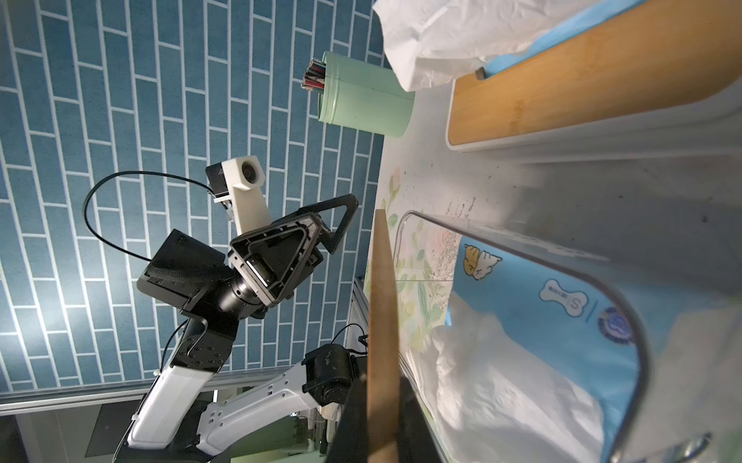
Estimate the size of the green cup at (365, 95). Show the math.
Real size: about 15.5 cm
Edges: (324, 86), (412, 105)
Size in pixels = sqrt((412 - 324)^2 + (105 - 86)^2) = 90 px
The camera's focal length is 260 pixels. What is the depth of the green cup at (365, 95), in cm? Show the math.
Distance from the camera = focal length * real size / size in pixels = 260 * 15.5 / 90 = 44.8 cm
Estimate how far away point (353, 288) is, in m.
0.767
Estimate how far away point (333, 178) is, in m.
0.671
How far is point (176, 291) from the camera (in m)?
0.299
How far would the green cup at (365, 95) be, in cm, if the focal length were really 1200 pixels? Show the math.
Distance from the camera = focal length * real size / size in pixels = 1200 * 15.5 / 90 = 206.7 cm
